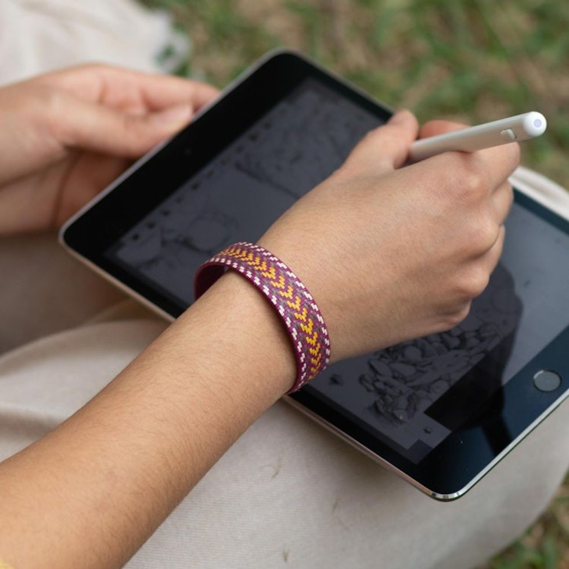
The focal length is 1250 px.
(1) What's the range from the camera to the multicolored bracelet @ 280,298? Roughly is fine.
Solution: roughly 50 cm
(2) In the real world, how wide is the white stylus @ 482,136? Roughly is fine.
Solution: roughly 1 cm
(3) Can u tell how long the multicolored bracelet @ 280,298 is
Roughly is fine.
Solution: roughly 6 cm
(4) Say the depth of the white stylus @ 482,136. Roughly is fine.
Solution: roughly 50 cm
